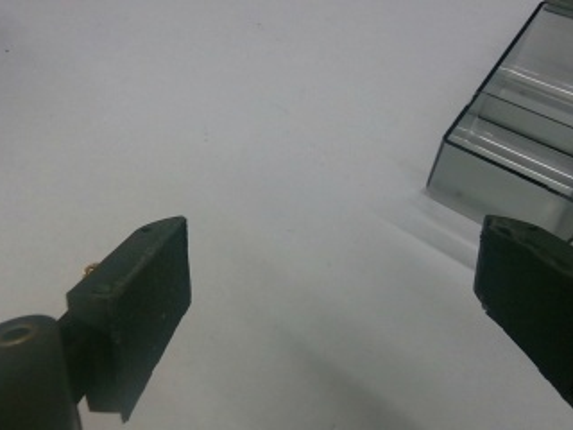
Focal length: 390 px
**Question:** Checking: how far is pixel [366, 79] from the box wall @ [545, 153], in cm? Roughly is fine. Tell me briefly.
**Answer:** Estimated: 11 cm.

**Question:** Checking: how far is pixel [136, 117] from pixel [552, 20], in cm? Roughly is fine. Tell me briefly.
**Answer:** Estimated: 24 cm.

**Question:** Checking: how far is pixel [253, 251] from pixel [342, 341], in cm? Roughly is fine. Tell me briefly.
**Answer:** Estimated: 6 cm.

**Question:** Checking: how far is pixel [106, 228] from pixel [203, 323], in cm? Roughly is fine. Tell me briefly.
**Answer:** Estimated: 7 cm.

